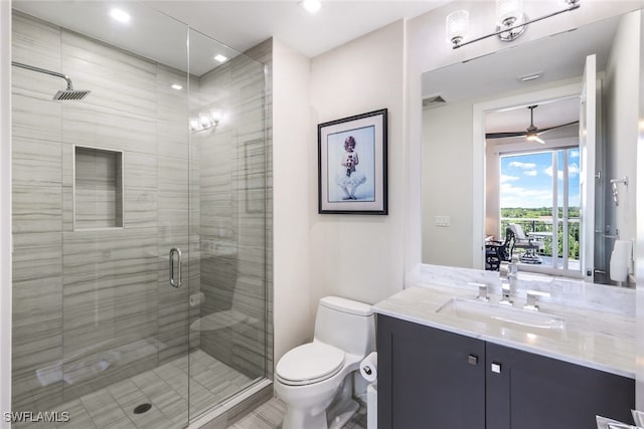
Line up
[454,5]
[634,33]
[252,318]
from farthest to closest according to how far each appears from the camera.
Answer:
1. [252,318]
2. [454,5]
3. [634,33]

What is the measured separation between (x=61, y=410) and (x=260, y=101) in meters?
2.43

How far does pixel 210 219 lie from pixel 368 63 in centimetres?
165

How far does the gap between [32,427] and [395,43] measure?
3232 mm

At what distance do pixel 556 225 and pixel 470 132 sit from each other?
699 mm

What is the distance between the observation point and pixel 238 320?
2.32 meters

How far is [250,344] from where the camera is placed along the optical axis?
228 cm

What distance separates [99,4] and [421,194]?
2328mm

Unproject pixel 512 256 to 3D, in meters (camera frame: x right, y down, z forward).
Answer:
(1.06, 0.23, 1.63)

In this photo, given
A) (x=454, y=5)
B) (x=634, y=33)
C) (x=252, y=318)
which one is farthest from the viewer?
(x=252, y=318)

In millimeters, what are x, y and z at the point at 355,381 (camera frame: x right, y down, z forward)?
(243, 1204, 2119)

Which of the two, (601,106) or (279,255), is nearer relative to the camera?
(601,106)

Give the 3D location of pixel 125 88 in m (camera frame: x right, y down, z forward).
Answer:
(-1.47, -0.94, 2.20)

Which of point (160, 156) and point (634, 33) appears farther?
point (160, 156)

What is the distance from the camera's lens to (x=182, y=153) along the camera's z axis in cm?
238

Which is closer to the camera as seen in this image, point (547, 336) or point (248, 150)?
point (547, 336)

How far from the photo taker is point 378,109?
2029 millimetres

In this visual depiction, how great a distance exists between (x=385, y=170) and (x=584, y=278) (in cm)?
119

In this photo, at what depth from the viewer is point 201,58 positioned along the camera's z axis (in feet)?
7.27

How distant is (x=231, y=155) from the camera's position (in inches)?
92.1

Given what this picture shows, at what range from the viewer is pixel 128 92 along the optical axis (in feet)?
7.25

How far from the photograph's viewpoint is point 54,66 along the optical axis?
182 centimetres

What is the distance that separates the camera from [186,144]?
92.7 inches
